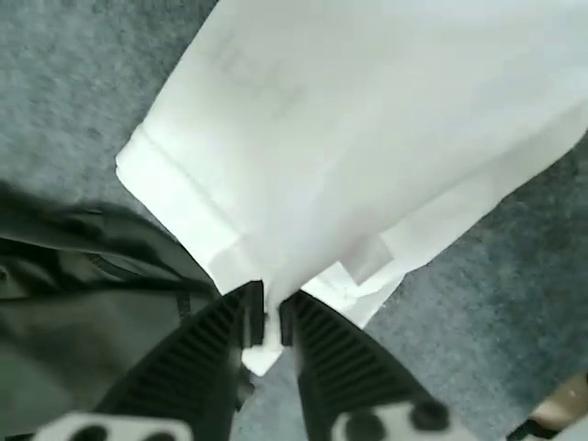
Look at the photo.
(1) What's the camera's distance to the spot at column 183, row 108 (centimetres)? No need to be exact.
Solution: Around 18 centimetres.
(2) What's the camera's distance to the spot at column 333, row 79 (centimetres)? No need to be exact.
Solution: Around 18 centimetres.
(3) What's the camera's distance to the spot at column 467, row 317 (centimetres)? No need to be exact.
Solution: Around 22 centimetres.
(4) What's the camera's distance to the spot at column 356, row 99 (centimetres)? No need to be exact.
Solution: Around 18 centimetres.
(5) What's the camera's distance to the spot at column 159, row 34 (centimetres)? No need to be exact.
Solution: Around 18 centimetres.
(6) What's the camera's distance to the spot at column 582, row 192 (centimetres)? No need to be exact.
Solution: Around 19 centimetres.
